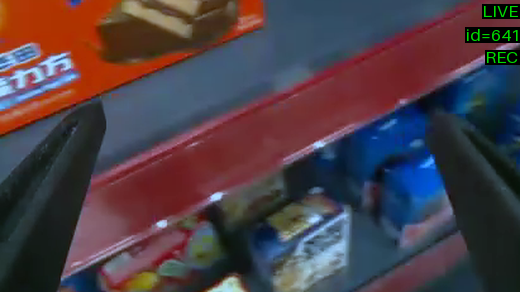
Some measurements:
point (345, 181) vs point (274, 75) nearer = point (274, 75)
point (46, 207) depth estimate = 0.084 metres
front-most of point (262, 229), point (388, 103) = point (388, 103)
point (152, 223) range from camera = 0.208 metres
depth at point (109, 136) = 0.213 metres
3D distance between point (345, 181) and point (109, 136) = 0.450 metres
